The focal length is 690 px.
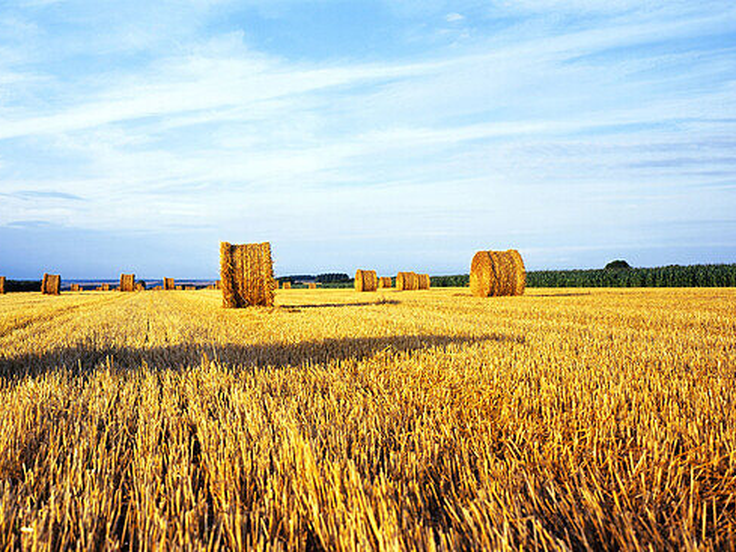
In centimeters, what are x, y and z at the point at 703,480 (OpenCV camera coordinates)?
(103, 66, 254)

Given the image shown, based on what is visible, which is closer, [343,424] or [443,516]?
[443,516]

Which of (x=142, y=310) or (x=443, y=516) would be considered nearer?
(x=443, y=516)

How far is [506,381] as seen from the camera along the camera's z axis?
14.1 ft

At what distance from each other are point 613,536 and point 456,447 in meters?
0.80

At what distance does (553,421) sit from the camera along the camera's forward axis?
3213 millimetres

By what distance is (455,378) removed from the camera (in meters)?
4.35

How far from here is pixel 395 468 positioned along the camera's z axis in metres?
2.39

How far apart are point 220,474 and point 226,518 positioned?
437 millimetres

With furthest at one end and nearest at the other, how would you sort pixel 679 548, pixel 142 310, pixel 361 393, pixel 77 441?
pixel 142 310 > pixel 361 393 > pixel 77 441 > pixel 679 548

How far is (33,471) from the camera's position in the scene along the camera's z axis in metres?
2.12

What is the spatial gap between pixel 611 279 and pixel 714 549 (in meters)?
46.7

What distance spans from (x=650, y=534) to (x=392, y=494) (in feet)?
2.11

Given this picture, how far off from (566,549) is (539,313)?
35.0 feet

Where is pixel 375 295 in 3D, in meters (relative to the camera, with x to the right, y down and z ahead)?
(0.09, 0.69, 24.87)

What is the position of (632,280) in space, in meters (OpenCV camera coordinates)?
(14.74, 0.29, 45.33)

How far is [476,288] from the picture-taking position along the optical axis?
2215cm

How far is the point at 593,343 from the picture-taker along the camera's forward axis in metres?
6.59

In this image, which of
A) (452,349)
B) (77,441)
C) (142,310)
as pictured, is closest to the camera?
(77,441)

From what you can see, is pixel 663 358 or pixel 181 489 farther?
pixel 663 358

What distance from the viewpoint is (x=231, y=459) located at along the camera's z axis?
2.38m

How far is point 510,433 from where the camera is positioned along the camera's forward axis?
3.01 metres

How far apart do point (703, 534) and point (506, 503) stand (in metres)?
0.46
